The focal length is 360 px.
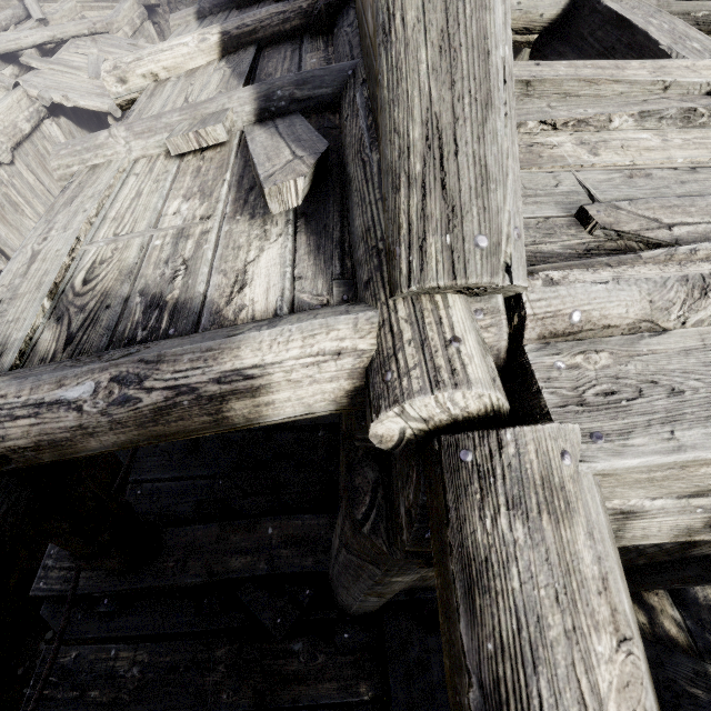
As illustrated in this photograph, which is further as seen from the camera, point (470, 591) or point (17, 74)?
point (17, 74)

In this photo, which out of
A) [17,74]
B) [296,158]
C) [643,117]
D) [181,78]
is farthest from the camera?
[17,74]

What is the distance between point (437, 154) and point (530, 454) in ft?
2.79

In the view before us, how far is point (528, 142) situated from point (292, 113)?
156 cm

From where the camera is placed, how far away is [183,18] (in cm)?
506

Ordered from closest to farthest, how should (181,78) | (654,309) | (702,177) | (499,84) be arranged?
(499,84) → (654,309) → (702,177) → (181,78)

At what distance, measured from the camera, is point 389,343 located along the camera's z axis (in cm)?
111

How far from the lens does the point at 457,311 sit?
3.56ft

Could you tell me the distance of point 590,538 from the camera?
792mm

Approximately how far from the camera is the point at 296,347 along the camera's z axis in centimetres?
121

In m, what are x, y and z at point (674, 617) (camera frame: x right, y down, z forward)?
(2.80, 2.30, 3.12)

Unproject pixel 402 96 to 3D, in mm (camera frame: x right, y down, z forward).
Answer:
(142, -782, 1071)

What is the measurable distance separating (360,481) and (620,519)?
1.00 meters

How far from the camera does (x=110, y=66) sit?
12.1 ft

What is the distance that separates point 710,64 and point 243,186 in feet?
11.2

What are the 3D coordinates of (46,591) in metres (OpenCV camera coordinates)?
(-2.92, 2.22, 3.35)

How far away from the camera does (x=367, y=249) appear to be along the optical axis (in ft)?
4.63

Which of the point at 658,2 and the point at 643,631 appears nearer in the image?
the point at 643,631

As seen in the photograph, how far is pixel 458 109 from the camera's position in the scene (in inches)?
39.2

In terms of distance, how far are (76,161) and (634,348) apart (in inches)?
143

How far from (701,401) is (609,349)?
25 centimetres

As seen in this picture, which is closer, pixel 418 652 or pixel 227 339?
pixel 227 339

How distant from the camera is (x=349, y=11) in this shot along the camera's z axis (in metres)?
3.04
